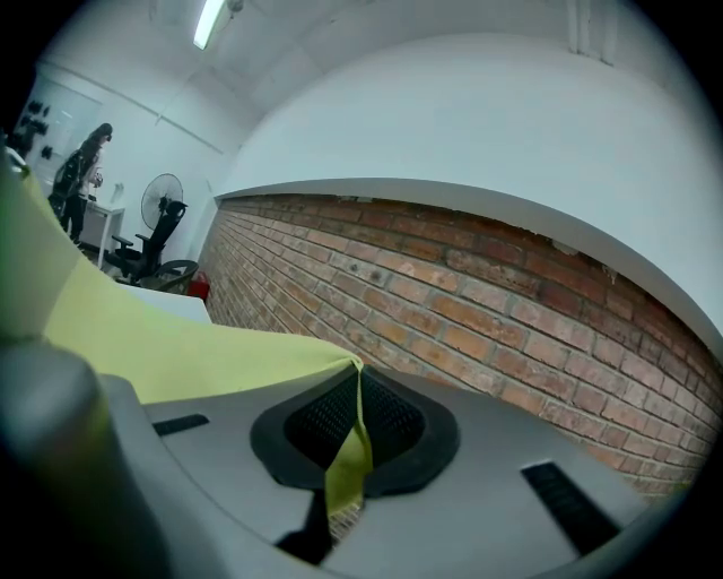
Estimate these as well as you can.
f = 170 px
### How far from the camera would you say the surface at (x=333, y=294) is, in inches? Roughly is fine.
about 22 inches

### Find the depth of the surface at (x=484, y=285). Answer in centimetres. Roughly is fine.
about 35 centimetres

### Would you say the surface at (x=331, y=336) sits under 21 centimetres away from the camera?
nope

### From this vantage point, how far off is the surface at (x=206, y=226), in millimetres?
about 2146 millimetres

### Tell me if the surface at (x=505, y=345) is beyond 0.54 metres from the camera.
nope

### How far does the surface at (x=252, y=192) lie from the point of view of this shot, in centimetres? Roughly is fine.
about 105 centimetres

